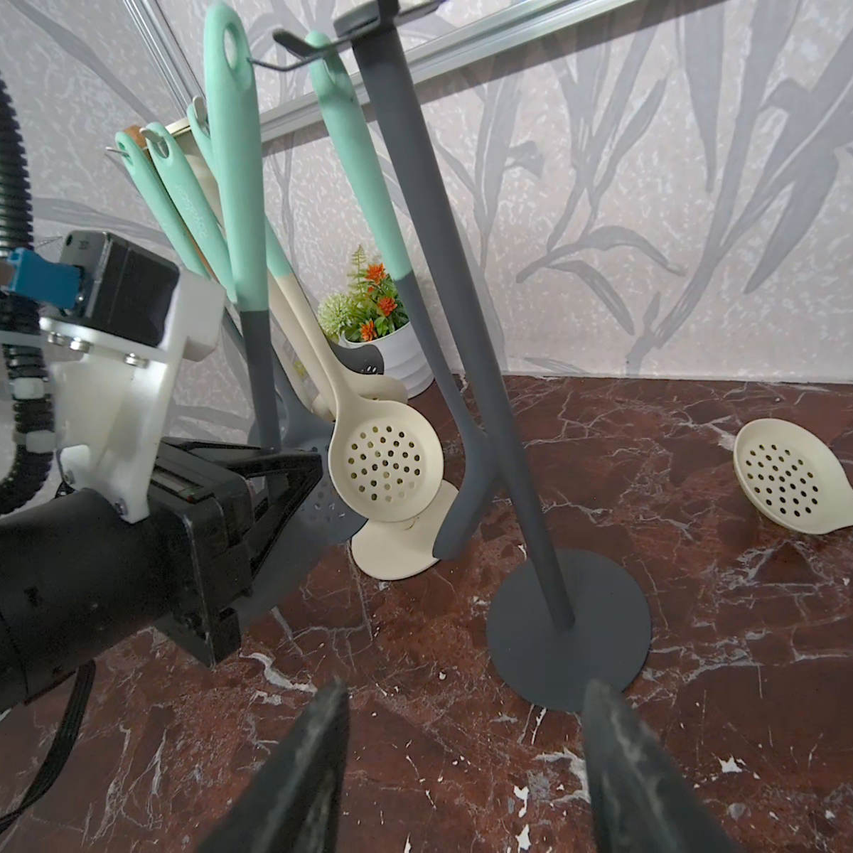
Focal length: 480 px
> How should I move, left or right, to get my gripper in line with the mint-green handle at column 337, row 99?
left
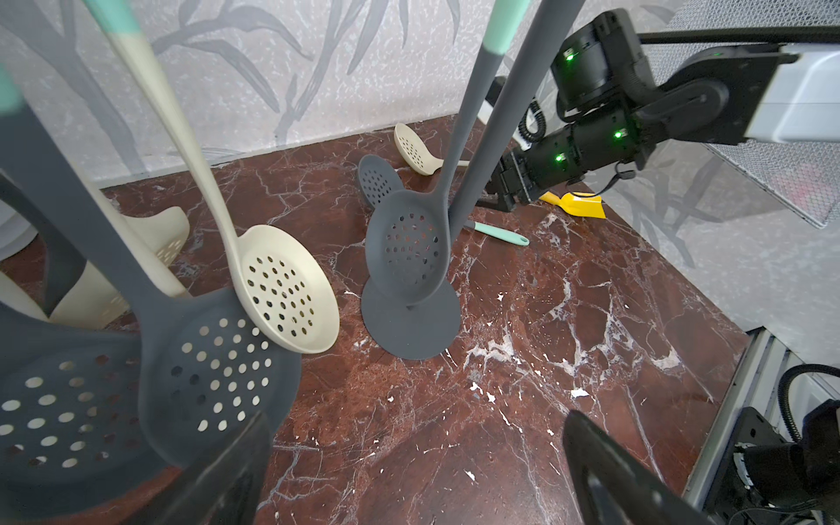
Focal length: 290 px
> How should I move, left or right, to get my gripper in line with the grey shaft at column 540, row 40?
right
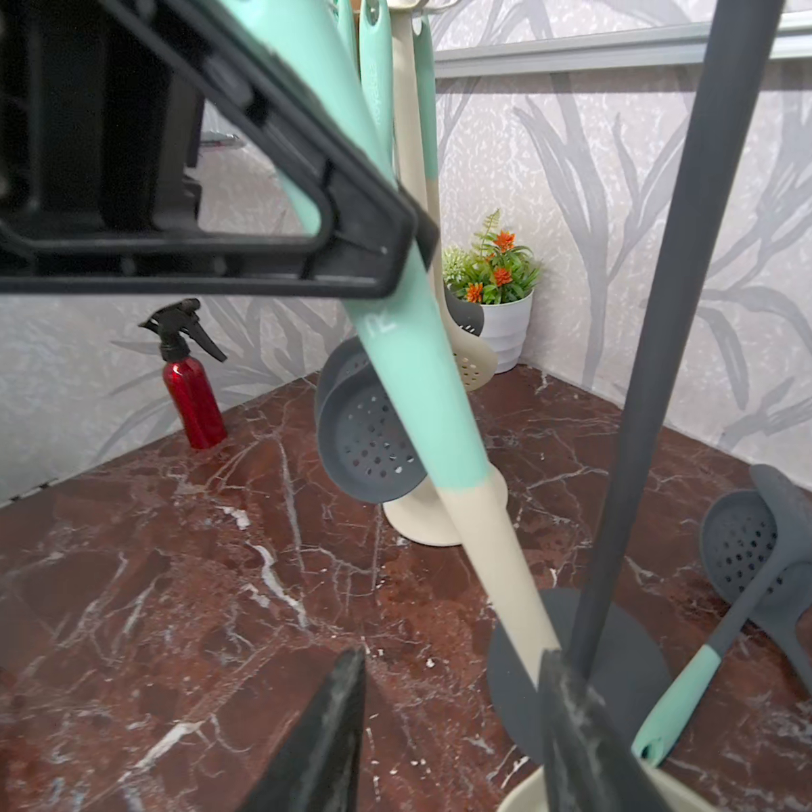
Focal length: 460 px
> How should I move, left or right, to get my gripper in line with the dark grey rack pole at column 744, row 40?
right
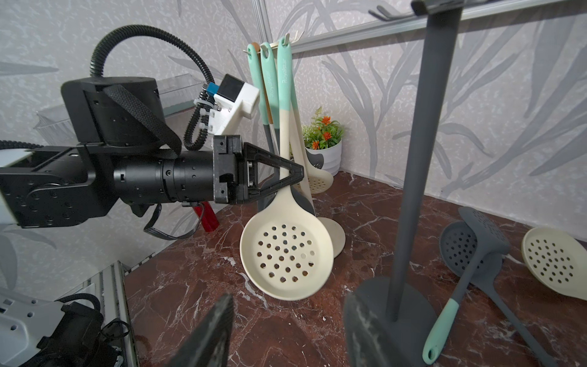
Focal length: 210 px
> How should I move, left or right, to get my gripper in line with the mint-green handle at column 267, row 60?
left
